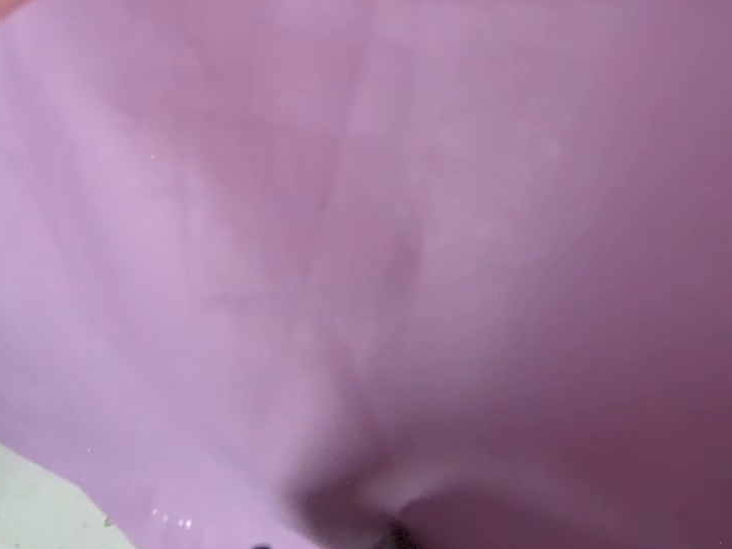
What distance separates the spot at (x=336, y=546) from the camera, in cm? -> 10.2 cm.
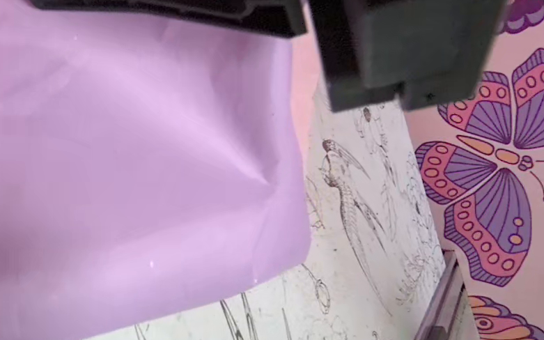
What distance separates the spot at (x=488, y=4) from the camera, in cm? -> 9.1 cm.
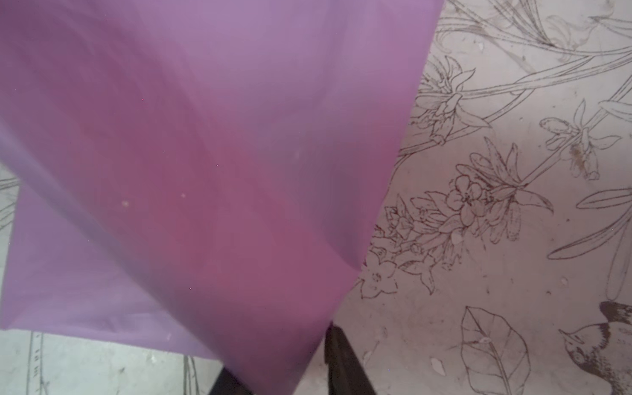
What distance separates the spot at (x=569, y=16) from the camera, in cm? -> 16.2 cm.
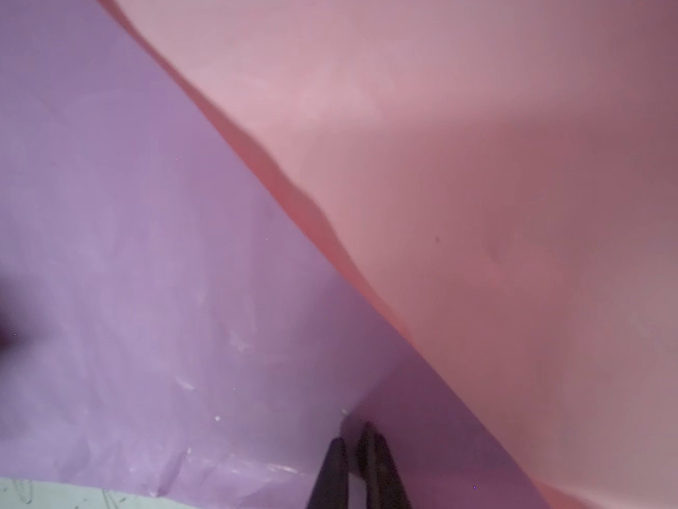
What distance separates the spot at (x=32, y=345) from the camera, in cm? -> 10.2 cm.
